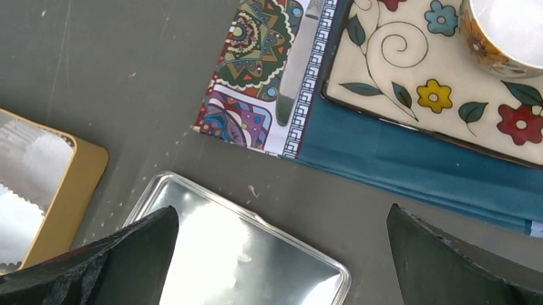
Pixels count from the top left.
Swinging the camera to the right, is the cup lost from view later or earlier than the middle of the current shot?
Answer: later
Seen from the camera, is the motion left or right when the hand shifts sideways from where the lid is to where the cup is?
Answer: right
